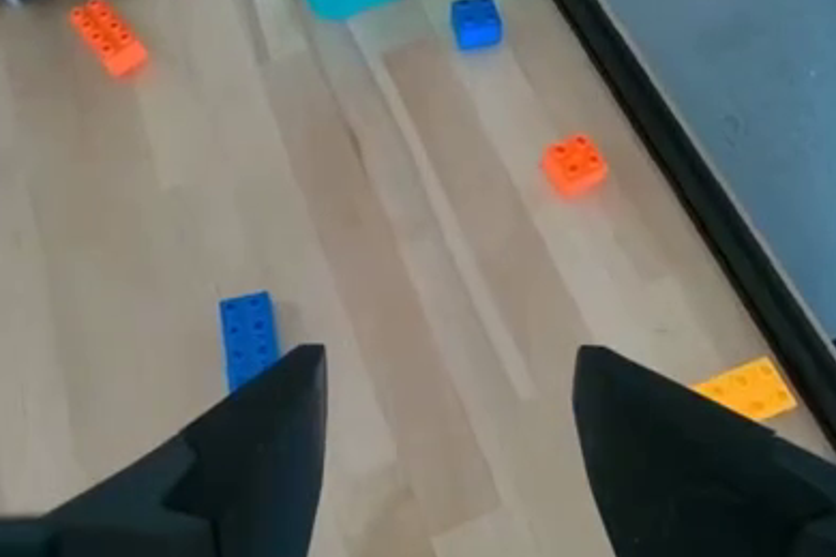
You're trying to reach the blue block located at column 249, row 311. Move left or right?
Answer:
left
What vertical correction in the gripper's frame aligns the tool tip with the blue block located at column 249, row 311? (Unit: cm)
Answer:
down by 12.7
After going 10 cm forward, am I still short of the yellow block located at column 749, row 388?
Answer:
Yes.
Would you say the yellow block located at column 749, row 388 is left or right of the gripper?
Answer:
right
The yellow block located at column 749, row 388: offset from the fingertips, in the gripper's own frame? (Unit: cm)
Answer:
right by 21.0 / down by 15.5 / forward by 26.1
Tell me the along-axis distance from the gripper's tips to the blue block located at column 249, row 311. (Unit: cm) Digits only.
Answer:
30.9
